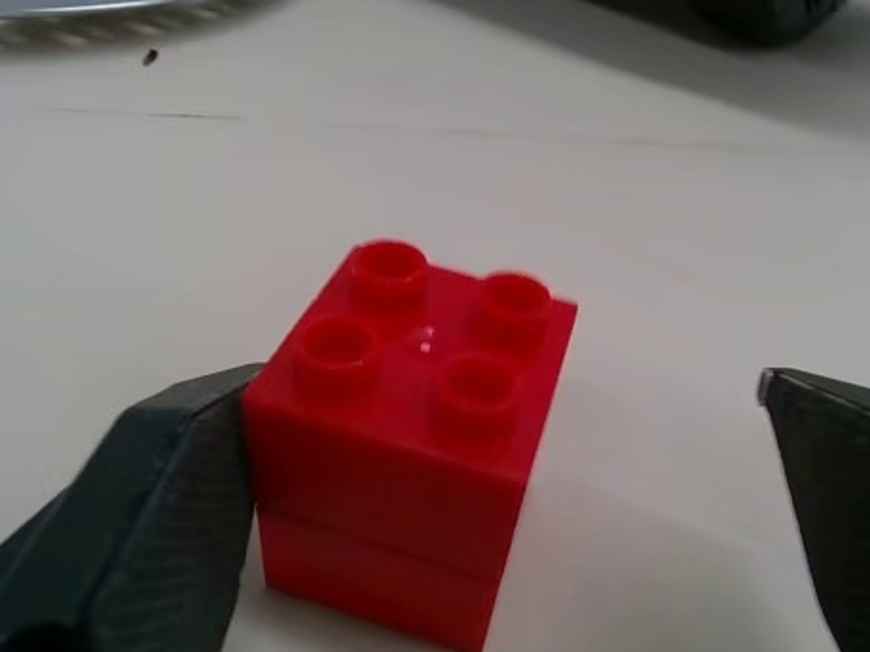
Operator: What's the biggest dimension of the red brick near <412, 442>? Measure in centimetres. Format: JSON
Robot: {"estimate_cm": 4.7}
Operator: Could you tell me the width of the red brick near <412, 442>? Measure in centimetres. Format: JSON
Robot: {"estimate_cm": 3.1}
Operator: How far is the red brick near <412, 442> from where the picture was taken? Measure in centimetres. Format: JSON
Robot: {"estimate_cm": 7.6}
